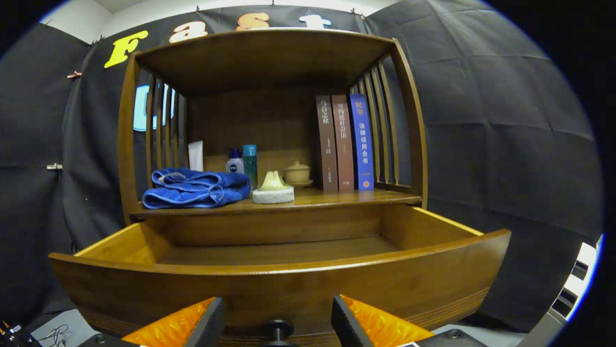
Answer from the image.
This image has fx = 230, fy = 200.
(1) Estimate the camera's range to the teal bottle at pixel (249, 156). Use a full sentence.
Solution: From the lens, the teal bottle at pixel (249, 156) is about 0.594 m away.
(2) the depth at the white tube at pixel (196, 156)? Use a full sentence.
Solution: The scene depth at the white tube at pixel (196, 156) is 0.586 m.
(3) How far off is the folded blue towel at pixel (196, 187) from whoever took this picture? Use a full sentence.
Solution: The distance between the camera and the folded blue towel at pixel (196, 187) comes out to 0.373 m.
(4) Please determine how far apart the small lidded ceramic pot at pixel (298, 173) and the teal bottle at pixel (249, 156) are. Use a full sentence.
Solution: The segment joining the small lidded ceramic pot at pixel (298, 173) and the teal bottle at pixel (249, 156) has a length of 0.140 m.
(5) The small lidded ceramic pot at pixel (298, 173) and the point at (398, 307): which of them is farther from the lens? Use a full sentence.
Solution: Of the pair the small lidded ceramic pot at pixel (298, 173) and the point at (398, 307), the one farther out is the small lidded ceramic pot at pixel (298, 173).
(6) Tell which is farther away: the point at (183, 87) or the point at (409, 85). Use a full sentence.
Solution: As for the point at (183, 87) and the point at (409, 85), the farther away is the point at (183, 87).
(7) What's the camera's distance to the point at (284, 156)? Use a full sentence.
Solution: The point at (284, 156) is at a depth of 0.688 m.
